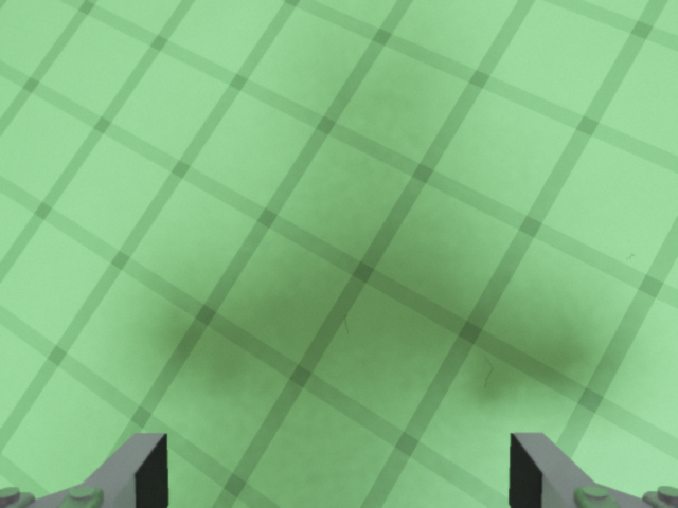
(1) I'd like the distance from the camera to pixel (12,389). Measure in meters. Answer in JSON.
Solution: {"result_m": 0.24}
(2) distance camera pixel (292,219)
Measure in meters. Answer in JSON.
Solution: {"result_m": 0.24}
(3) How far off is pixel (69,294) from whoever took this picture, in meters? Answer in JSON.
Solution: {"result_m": 0.25}
